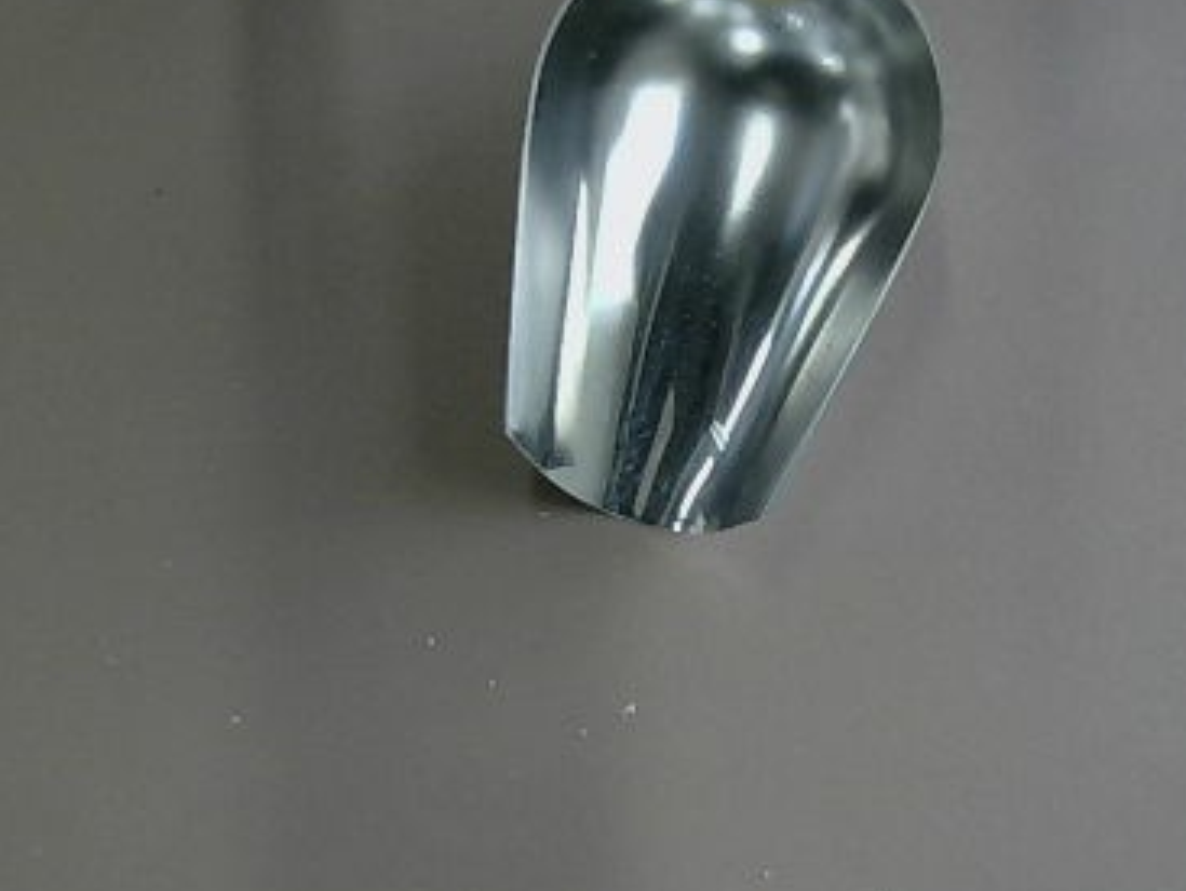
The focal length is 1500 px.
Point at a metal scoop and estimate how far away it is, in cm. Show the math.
Position in the image: (737, 102)
Edges: (536, 92), (936, 126)
Span in the image = √((936 - 536)² + (126 - 92)²) = 401 px
Physical span ≈ 9.2 cm
Distance = focal length × physical span / span in the image = 1500 × 9.2 / 401 = 34.4 cm
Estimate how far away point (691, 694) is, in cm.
38.1
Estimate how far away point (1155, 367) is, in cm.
37.9
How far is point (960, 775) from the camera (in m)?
0.377
